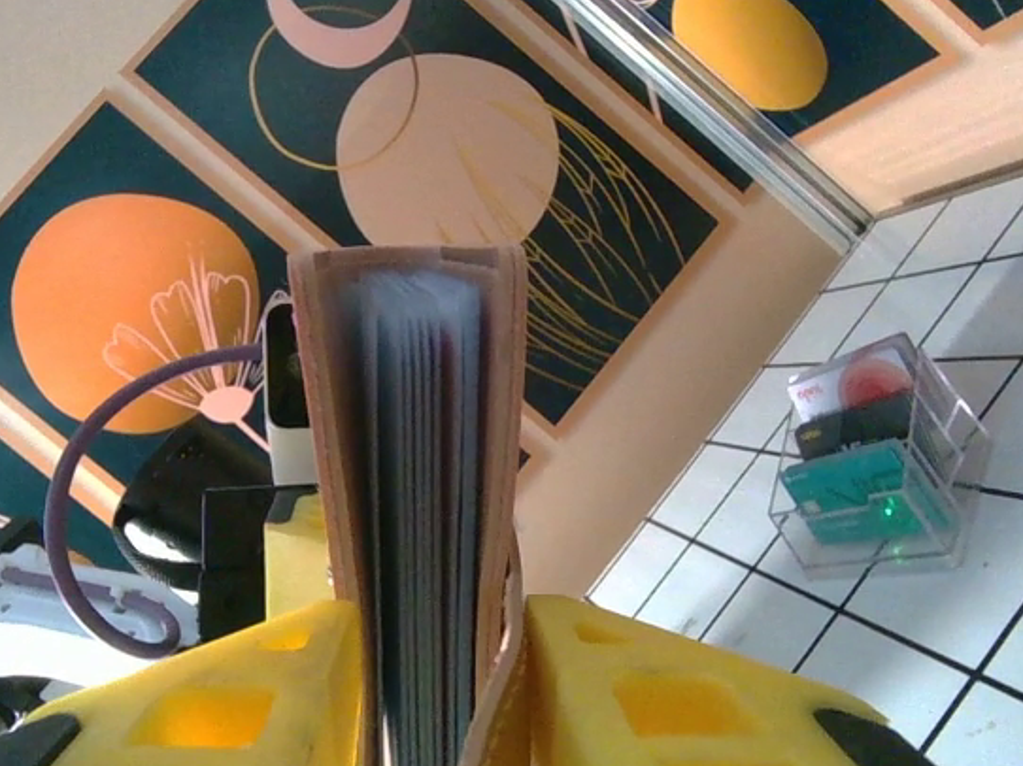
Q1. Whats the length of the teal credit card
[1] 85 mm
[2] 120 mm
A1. 1

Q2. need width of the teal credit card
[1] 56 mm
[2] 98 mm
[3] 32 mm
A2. 1

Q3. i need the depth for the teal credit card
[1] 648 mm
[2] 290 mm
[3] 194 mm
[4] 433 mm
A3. 4

